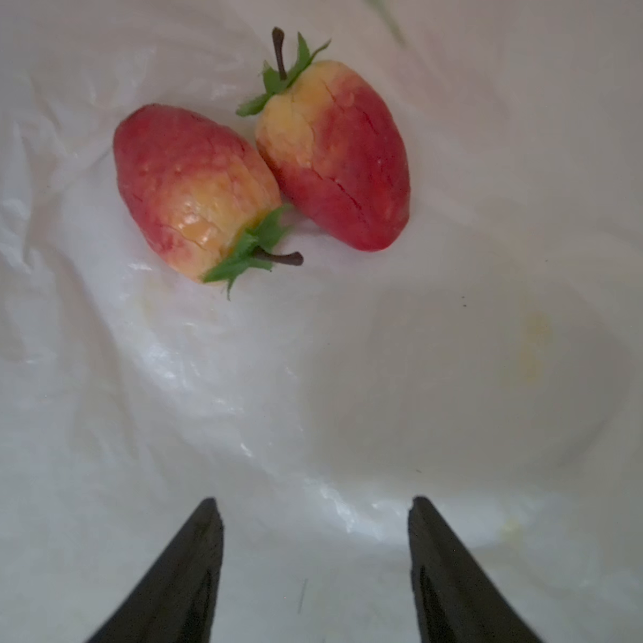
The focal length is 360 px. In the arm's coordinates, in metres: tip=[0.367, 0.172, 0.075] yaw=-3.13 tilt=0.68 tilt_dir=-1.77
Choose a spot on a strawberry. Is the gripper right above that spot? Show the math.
Strawberry: pixel (330, 146)
Spot straight below the gripper: (286, 469)
Gap right in the image ≈ 0.013 m
Gap up in the image ≈ 0.121 m
Image right, in the arm's axes = (cos(yaw), sin(yaw)) = (cos(-3.13), sin(-3.13)) = (-1.000, -0.012)
Image up, in the arm's axes = (-sin(yaw), cos(yaw)) = (0.012, -1.000)
Move = gap right * image right + gap up * image up = 0.013 * (-1.000, -0.012) + 0.121 * (0.012, -1.000) = (-0.012, -0.121) m
New position = tip + move = (0.367, 0.172) + (-0.012, -0.121) = (0.355, 0.051) m
Distance to move = sqrt((-0.012)^2 + (-0.121)^2) = 0.122 m
Lined up (within 0.02 m)? 0.122 >= 0.02, so no
